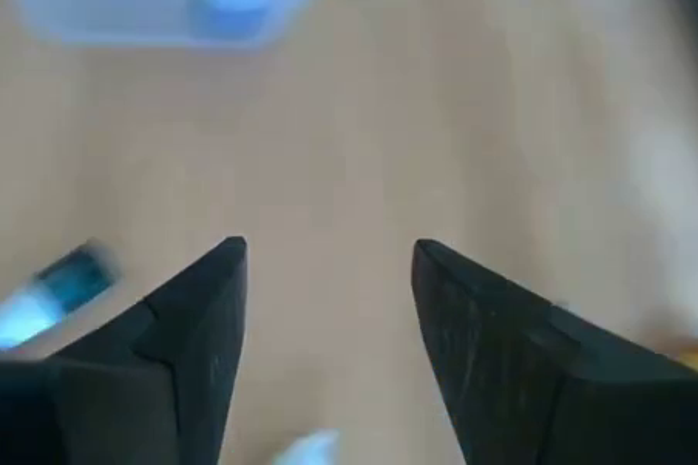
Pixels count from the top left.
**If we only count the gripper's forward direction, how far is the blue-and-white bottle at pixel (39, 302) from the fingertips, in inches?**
1.9 in

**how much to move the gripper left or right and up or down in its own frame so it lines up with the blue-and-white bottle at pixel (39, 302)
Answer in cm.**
9.4 cm to the left, 4.0 cm down

